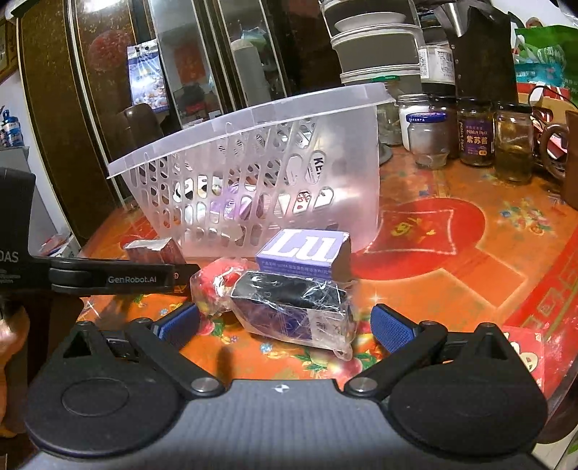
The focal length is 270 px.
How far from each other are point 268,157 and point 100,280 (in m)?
0.136

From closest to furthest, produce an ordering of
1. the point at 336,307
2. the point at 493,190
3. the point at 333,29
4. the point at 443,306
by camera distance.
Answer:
the point at 336,307 → the point at 443,306 → the point at 493,190 → the point at 333,29

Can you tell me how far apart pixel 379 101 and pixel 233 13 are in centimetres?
129.7

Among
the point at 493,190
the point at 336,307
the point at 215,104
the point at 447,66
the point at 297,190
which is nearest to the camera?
the point at 336,307

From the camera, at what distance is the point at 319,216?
20.5 cm

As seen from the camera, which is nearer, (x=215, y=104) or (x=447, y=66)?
(x=447, y=66)

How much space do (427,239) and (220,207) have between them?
0.185m

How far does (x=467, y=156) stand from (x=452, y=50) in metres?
0.198

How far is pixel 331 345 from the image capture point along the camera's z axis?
139 mm

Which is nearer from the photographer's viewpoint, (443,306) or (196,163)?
(443,306)

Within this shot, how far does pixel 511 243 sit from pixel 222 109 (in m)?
1.239

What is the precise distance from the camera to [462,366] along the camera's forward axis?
0.054 meters

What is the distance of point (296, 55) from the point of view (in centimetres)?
110.4

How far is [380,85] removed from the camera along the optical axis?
0.145 m

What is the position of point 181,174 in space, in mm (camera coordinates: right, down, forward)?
(-89, -56, 212)

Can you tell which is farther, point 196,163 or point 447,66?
point 447,66

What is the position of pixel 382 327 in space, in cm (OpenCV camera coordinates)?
(4.4, 4.0, 11.4)

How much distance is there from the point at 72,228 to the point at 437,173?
56.80 inches

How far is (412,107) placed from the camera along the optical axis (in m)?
0.383

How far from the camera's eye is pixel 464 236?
203 mm

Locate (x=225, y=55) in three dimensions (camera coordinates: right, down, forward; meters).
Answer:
(-0.282, -0.862, 1.009)

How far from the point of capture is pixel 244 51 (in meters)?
1.031

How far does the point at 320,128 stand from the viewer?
15.8cm
